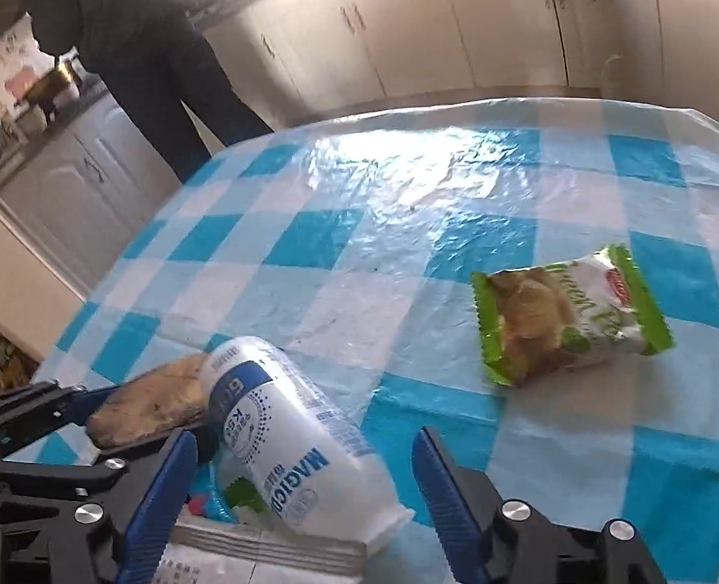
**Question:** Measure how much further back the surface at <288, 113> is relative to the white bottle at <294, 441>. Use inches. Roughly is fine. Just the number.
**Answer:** 66

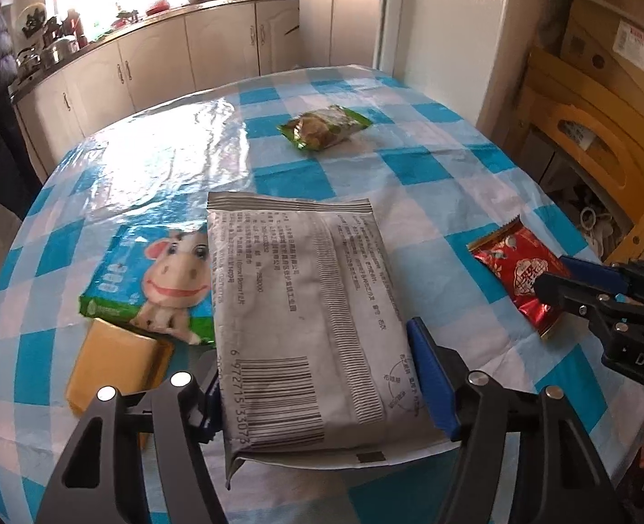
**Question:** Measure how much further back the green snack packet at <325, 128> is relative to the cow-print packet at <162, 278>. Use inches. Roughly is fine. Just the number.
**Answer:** 4

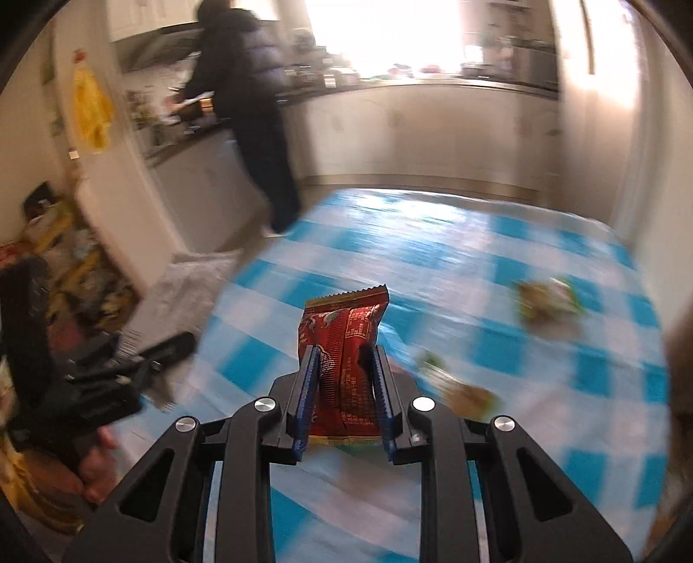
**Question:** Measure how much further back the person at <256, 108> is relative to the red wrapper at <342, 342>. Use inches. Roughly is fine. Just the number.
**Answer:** 37

